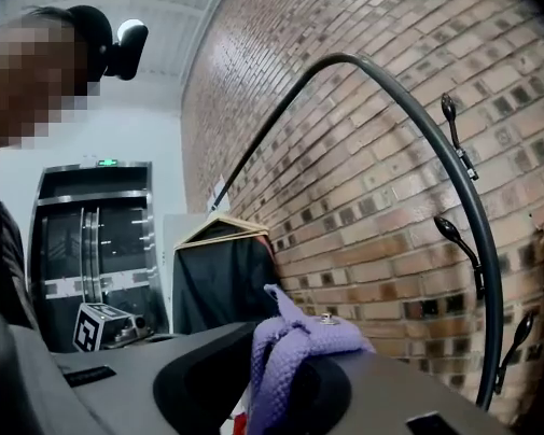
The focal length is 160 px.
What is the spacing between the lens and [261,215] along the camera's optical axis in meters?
0.847

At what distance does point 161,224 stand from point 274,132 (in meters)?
2.180

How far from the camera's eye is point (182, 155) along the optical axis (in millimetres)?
2674

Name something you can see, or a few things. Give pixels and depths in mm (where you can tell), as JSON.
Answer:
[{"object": "lavender strap", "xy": [288, 355]}, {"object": "black garment", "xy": [217, 278], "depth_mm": 645}, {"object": "wooden hanger", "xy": [221, 225]}]

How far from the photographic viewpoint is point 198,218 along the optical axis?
5.038ft

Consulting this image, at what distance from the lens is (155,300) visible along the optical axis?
5.588ft

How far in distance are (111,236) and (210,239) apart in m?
2.309

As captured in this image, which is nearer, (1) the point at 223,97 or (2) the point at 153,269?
(1) the point at 223,97

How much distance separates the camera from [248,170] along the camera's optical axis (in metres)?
0.938

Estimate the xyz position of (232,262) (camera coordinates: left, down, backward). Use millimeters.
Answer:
(178, 199, -692)

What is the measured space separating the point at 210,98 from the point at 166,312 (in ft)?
8.558

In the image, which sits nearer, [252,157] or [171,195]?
[252,157]

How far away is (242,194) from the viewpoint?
98.9 cm

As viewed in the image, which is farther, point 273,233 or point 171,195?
point 171,195

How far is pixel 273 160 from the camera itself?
0.765 meters

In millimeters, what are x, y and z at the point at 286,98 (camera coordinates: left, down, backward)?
(-40, -310, -382)

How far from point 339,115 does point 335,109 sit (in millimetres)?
33

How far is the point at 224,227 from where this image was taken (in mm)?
777
